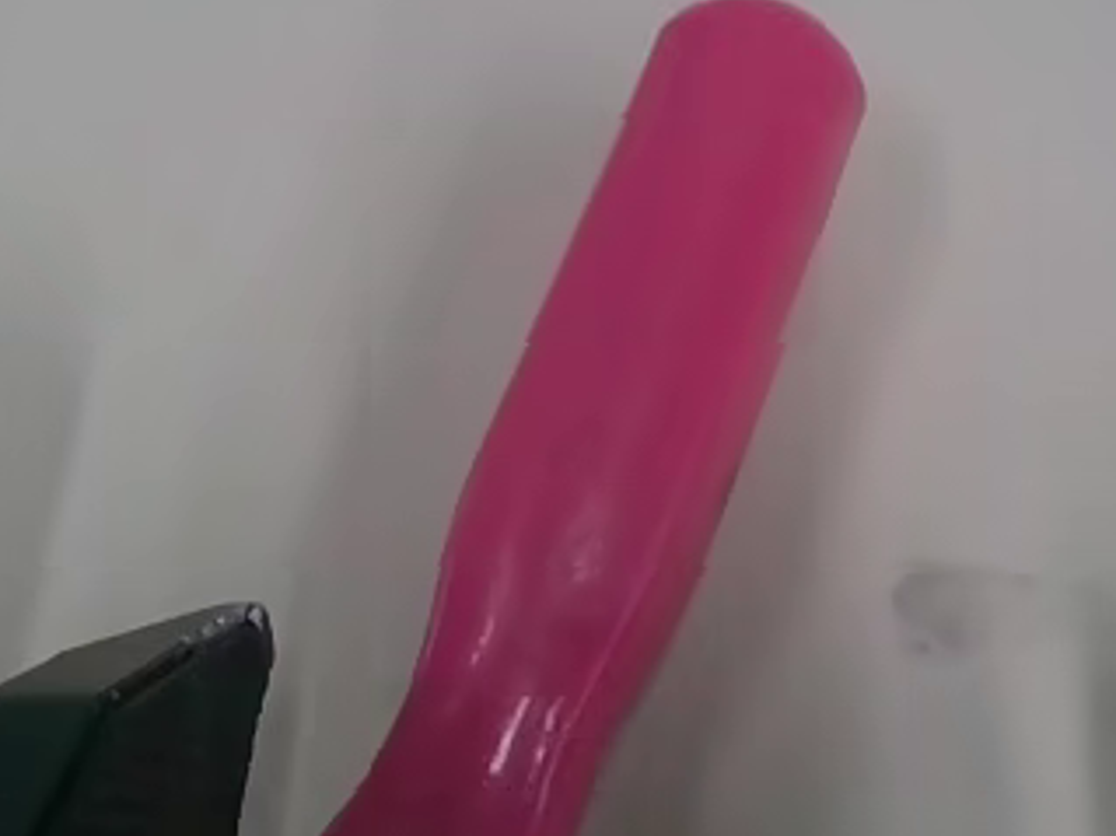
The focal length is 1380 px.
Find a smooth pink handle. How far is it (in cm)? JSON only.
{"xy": [599, 484], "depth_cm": 11.3}
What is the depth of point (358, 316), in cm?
14.1
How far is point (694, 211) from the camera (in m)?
0.122
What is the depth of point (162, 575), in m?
0.129
